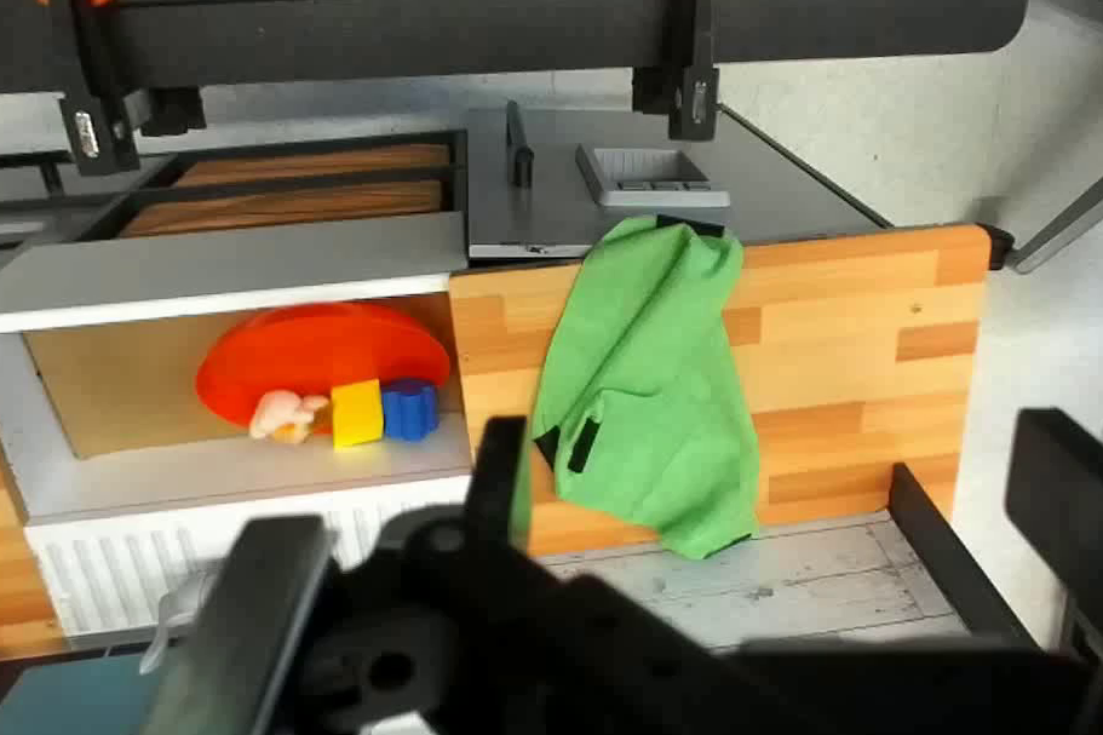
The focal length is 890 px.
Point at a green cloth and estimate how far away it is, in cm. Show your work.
Pixel: (654, 431)
Edge pixels: (626, 219), (651, 530)
Span in pixels = √((651 - 626)² + (530 - 219)²) = 312 px
Physical span ≈ 23.8 cm
Distance from the camera = focal length · physical span / span in pixels = 890 · 23.8 / 312 = 67.9 cm
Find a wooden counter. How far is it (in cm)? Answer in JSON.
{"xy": [854, 372], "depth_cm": 66.9}
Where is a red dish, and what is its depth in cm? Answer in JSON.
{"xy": [297, 346], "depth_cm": 66.1}
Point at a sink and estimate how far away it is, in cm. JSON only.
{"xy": [151, 484], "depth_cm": 68.9}
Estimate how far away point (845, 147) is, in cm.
118.2
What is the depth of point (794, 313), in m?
0.64
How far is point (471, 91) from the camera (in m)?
1.09
